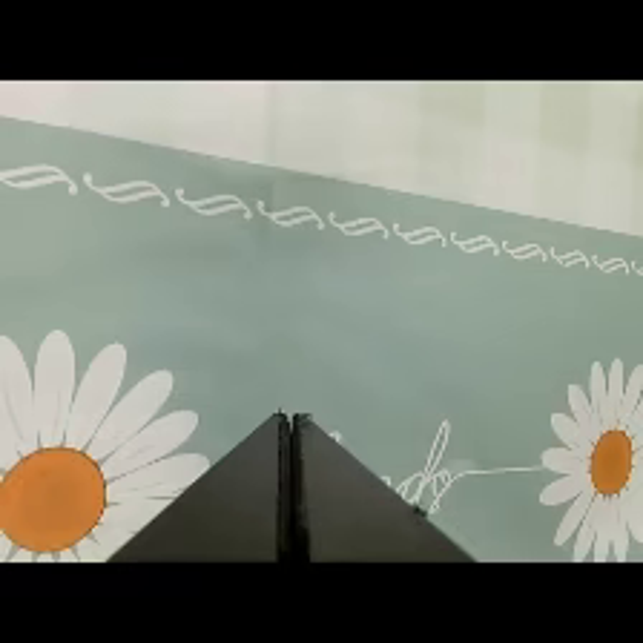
Q1. From where the camera is, is the spot at pixel (21,374) the more distant one compared to the spot at pixel (589,317)?
A1. no

Q2. Please tell me the depth of the spot at pixel (569,486) as seen from the camera. Use inches.
A2. roughly 15.3 inches

Q3. I want to know how far the spot at pixel (420,492) is from the camera. Use inches.
A3. roughly 13.2 inches

